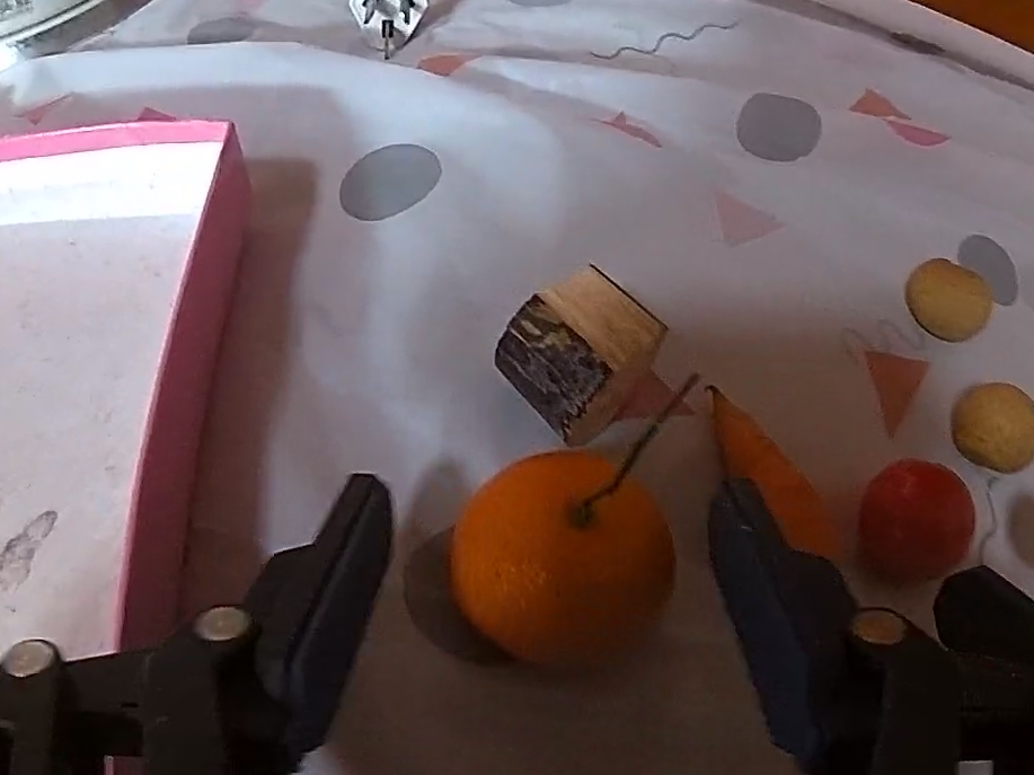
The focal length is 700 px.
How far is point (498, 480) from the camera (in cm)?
12.1
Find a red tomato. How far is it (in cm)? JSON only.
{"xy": [918, 518], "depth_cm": 13.4}
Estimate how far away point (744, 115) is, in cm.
23.3
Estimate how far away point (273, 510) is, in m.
0.132
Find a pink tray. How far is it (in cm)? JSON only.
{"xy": [194, 332], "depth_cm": 13.6}
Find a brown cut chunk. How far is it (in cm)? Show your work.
Location: (580, 354)
Edge pixels: (532, 409), (644, 306)
Apparent size = sqrt((644 - 532)^2 + (409 - 306)^2) = 152 px
Real size: about 3.3 cm
Depth = focal length * real size / apparent size = 700 * 3.3 / 152 = 15.2 cm
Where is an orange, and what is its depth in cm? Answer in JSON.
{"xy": [563, 569], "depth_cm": 10.7}
